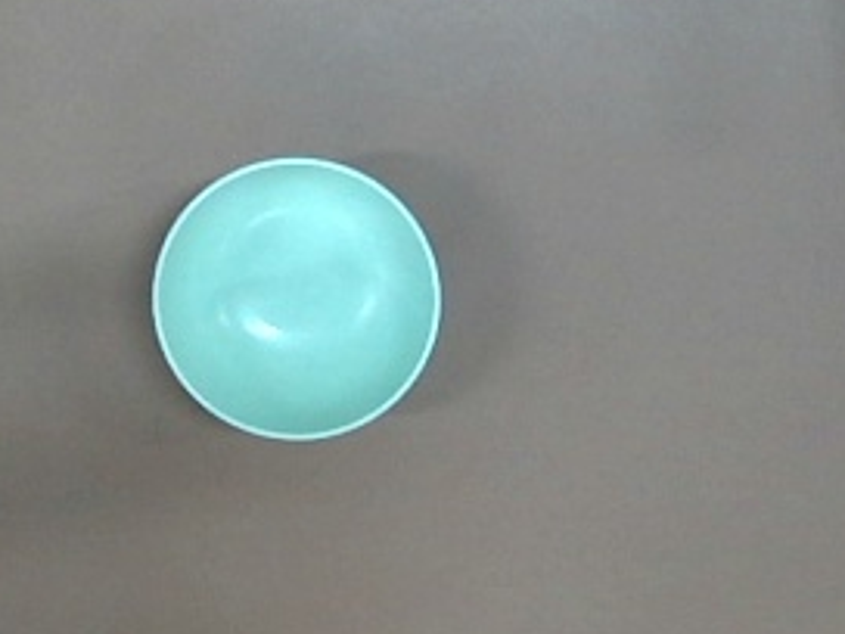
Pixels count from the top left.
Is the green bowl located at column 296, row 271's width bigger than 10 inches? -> No.
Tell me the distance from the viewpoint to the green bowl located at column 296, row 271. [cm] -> 60.0 centimeters.
